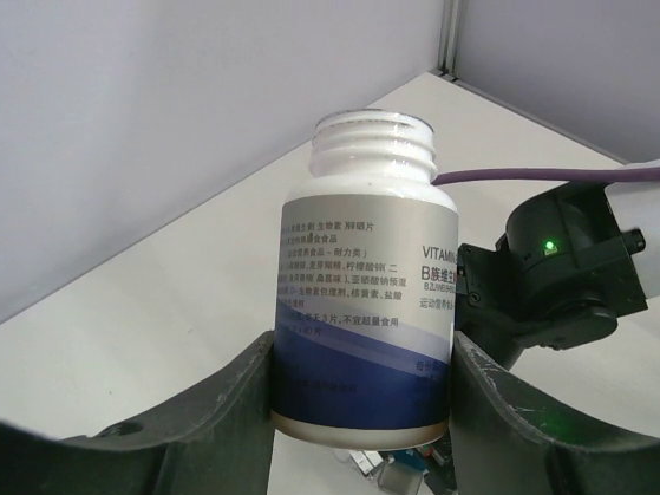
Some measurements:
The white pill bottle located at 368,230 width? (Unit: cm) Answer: 4.7 centimeters
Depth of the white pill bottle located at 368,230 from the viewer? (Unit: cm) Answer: 10.9 centimeters
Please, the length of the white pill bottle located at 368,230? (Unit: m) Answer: 0.084 meters
